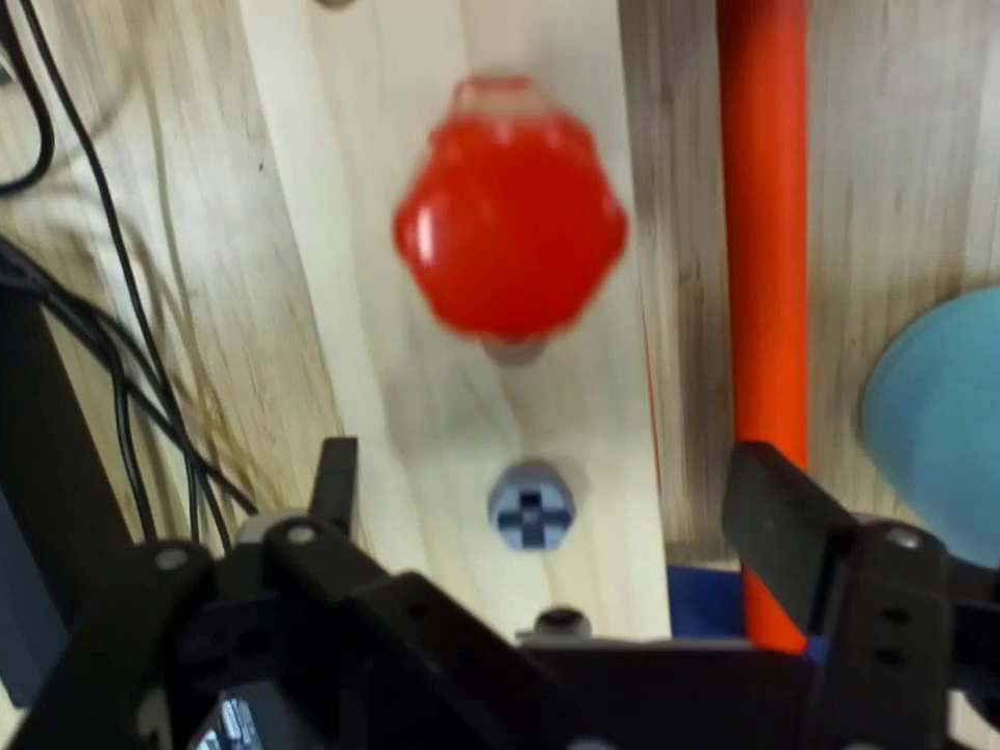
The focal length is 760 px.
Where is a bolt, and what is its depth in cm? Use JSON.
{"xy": [530, 508], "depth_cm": 17.2}
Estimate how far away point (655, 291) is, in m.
0.277
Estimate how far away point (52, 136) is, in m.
0.258
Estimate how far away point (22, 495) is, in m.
0.280
